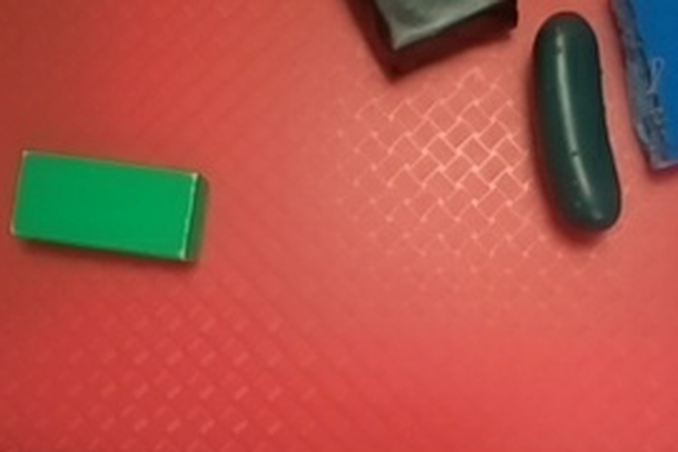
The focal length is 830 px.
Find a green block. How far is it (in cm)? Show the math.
Position in the image: (114, 207)
Endpoints: (15, 195), (204, 219)
Apparent size = √((204 − 15)² + (219 − 195)²) = 191 px
Real size ≈ 6.2 cm
Depth = focal length × real size / apparent size = 830 × 6.2 / 191 = 26.9 cm
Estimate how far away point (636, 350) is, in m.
0.278
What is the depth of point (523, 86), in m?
0.281
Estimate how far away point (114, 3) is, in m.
0.280
